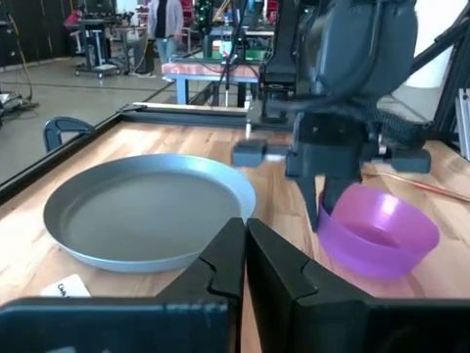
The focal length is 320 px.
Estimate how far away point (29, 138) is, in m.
3.076
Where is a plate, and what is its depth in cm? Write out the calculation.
Location: (150, 212)
Edge pixels: (43, 212), (253, 212)
Size in pixels = 253 - 43 = 210 px
Real size: about 25.0 cm
Depth = focal length * real size / size in pixels = 320 * 25.0 / 210 = 38.1 cm
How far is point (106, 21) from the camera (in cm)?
480.4
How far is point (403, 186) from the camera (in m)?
0.498
